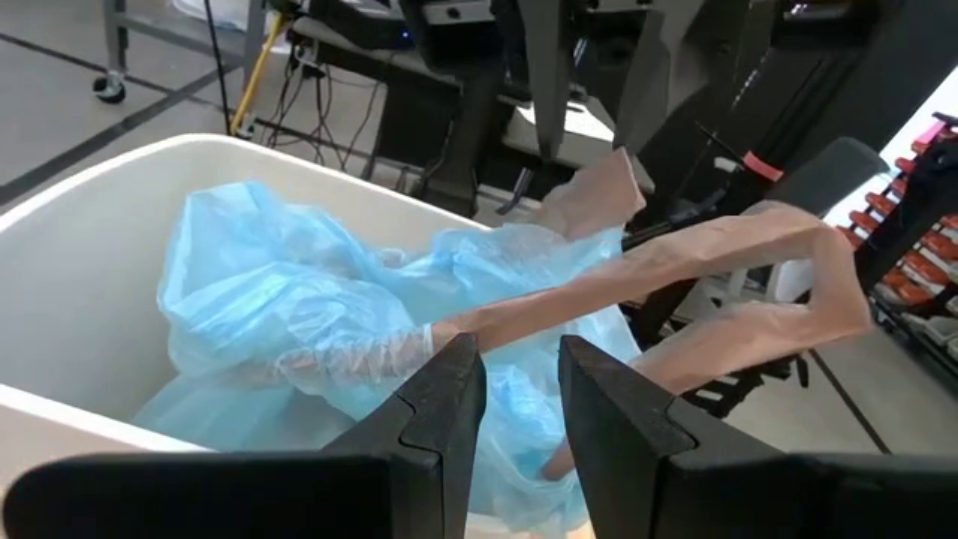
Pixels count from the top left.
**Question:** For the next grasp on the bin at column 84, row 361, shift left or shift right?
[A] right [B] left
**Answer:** B

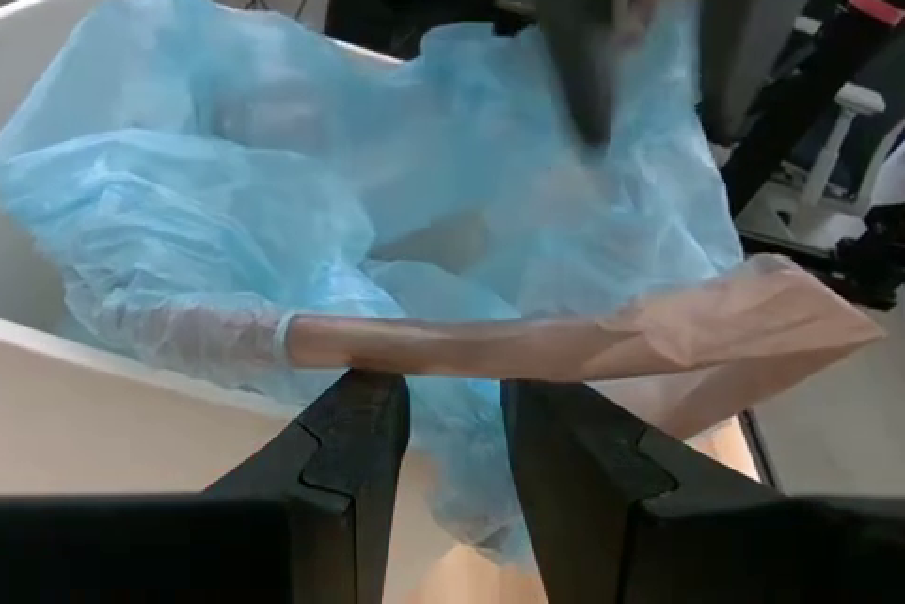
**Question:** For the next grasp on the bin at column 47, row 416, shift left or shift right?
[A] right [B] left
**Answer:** B

